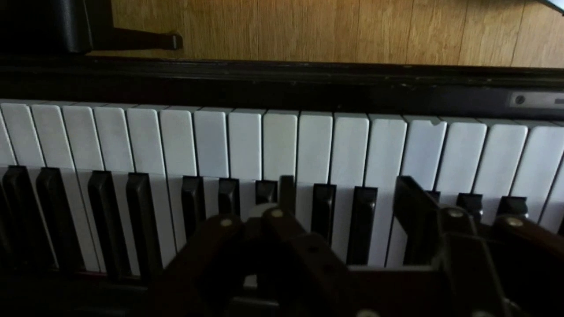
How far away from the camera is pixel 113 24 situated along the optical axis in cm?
61.3

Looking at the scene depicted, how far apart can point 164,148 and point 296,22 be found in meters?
0.767

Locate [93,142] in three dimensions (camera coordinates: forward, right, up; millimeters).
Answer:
(232, -136, 12)

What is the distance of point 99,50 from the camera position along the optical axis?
1.913 ft

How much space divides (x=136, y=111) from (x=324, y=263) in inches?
7.24

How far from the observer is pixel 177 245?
103 mm

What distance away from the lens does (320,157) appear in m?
0.218

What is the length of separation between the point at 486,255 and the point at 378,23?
889mm

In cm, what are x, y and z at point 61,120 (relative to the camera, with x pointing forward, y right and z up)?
(22.8, -15.6, 2.8)

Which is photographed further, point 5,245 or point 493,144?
point 5,245

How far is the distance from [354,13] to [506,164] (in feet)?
2.522

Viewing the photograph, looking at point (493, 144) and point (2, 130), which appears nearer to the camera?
point (493, 144)

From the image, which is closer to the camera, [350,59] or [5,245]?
[5,245]

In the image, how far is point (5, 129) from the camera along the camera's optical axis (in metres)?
0.235

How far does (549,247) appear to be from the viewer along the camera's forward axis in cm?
11.0

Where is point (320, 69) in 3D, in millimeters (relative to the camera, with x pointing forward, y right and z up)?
(245, 28, 69)

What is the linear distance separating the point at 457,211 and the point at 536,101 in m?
0.132

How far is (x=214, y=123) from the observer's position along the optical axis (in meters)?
0.217

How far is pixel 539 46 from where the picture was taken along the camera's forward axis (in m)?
0.839

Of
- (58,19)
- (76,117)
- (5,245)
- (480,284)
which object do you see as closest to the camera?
(480,284)

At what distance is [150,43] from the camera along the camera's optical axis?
789 mm

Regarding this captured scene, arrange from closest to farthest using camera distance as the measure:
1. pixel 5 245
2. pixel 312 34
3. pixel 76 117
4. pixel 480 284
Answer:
pixel 480 284 → pixel 76 117 → pixel 5 245 → pixel 312 34

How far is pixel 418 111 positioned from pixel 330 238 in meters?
0.108
